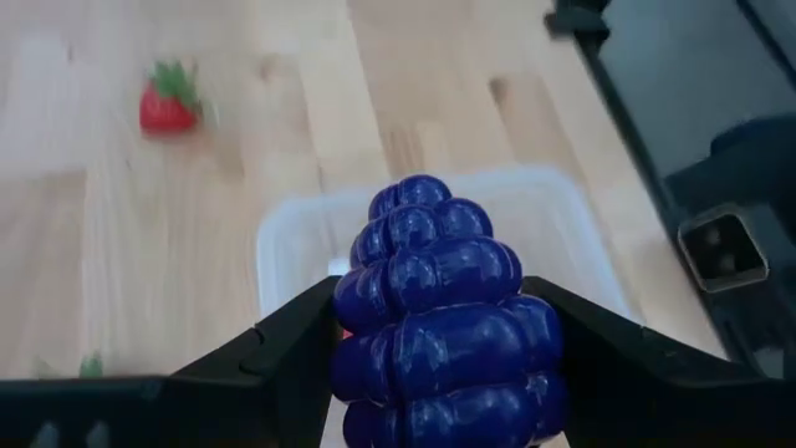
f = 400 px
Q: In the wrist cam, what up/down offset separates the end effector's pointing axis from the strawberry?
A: Up 3.9 cm.
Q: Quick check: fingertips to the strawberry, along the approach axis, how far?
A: 15.8 cm.
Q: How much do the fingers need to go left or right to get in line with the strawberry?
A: Left 15.3 cm.
